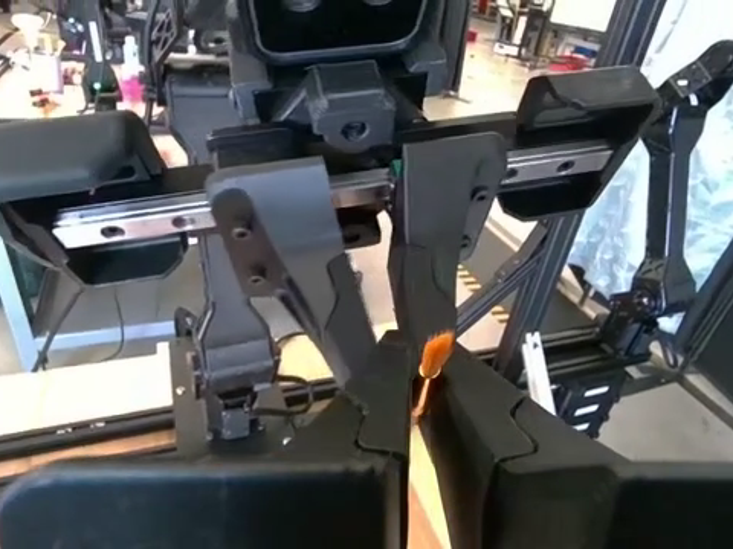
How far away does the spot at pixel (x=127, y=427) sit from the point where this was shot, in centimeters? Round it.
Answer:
55 cm.
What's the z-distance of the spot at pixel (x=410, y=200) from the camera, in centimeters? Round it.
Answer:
13 cm.
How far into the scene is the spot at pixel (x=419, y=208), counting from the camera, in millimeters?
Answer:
130 mm.
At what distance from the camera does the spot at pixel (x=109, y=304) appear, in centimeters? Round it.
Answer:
170 cm.
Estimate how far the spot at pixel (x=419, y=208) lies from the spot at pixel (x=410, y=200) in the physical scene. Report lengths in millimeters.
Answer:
3 mm.
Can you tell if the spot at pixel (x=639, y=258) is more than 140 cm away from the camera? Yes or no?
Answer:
Yes.
